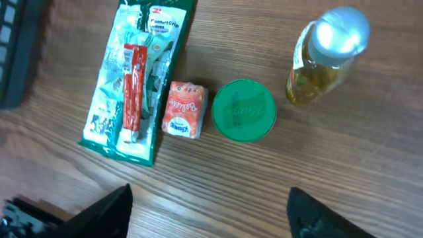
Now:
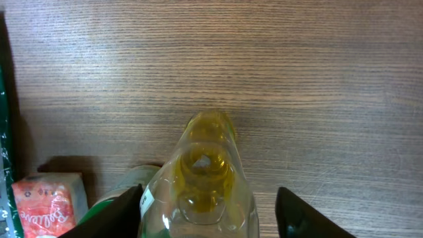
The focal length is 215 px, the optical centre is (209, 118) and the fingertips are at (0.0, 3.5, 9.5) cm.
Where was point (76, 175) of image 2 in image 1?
[206, 89]
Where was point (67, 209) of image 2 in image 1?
[199, 104]
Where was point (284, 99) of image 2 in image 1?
[368, 64]
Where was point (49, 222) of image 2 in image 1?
[185, 109]
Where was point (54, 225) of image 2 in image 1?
[187, 111]
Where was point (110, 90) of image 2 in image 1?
[246, 41]
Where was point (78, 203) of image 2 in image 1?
[203, 106]
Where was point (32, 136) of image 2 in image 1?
[186, 61]
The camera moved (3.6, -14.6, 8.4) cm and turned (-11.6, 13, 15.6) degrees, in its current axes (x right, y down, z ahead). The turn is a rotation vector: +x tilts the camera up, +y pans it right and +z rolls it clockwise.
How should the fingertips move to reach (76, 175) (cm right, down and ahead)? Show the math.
Match in image 1: (206, 89)
Lens distortion: small
With the camera's turn undone = (206, 89) rotated by (11.6, -13, -15.6) degrees = (140, 50)
Shift in y = 50 - 175 = -125 px
Pixels from centre = 50 - 118 = -68 px
Depth = (focal length * move down - pixels from centre * move ahead) / shift = (215 * (-14.6) - (-68) * 8.4) / (-125) = (-3139 - (-571.2)) / (-125) = -2567.8 / (-125) = 20.5 cm
Right of the camera ~ -12.8 cm
Down from the camera ~ 5.5 cm
From the fingertips = (right, down, depth) - fingertips = (-12.8, 5.5, 20.5) - (0.0, 3.5, 9.5) = (-12.8, 2.0, 11.0) cm
Between the fingers? no
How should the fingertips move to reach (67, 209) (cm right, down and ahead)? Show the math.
Match in image 1: (199, 104)
Lens distortion: small
With the camera's turn undone = (199, 104) rotated by (11.6, -13, -15.6) degrees = (138, 68)
Shift in y = 68 - 209 = -141 px
Pixels from centre = 68 - 118 = -50 px
Depth = (focal length * move down - pixels from centre * move ahead) / shift = (215 * (-14.6) - (-50) * 8.4) / (-141) = (-3139 - (-420)) / (-141) = -2719 / (-141) = 19.3 cm
Right of the camera ~ -12.9 cm
Down from the camera ~ 8.3 cm
From the fingertips = (right, down, depth) - fingertips = (-12.9, 8.3, 19.3) - (0.0, 3.5, 9.5) = (-12.9, 4.8, 9.8) cm
Between the fingers? no
